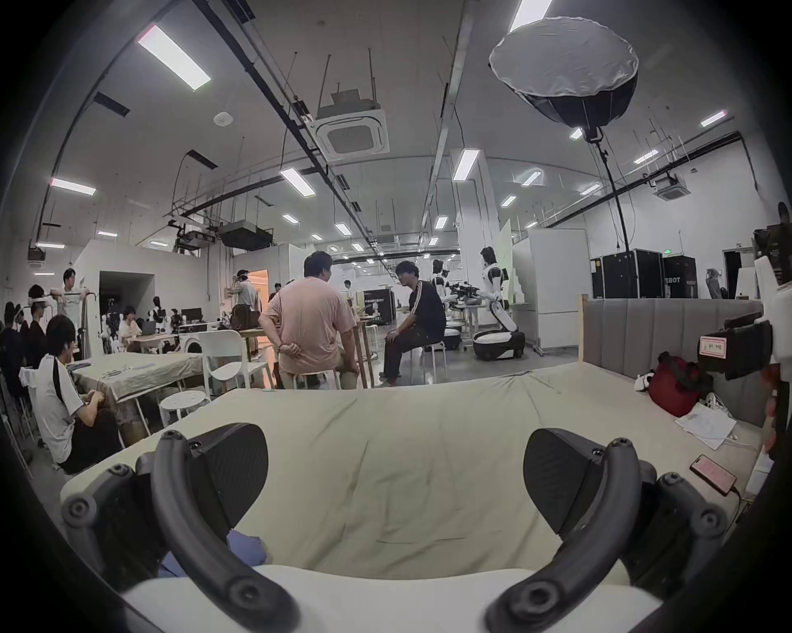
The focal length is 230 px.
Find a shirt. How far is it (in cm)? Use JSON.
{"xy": [309, 308], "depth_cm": 146.0}
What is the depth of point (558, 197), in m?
6.129
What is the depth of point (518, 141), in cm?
450.2
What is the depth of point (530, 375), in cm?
101.0
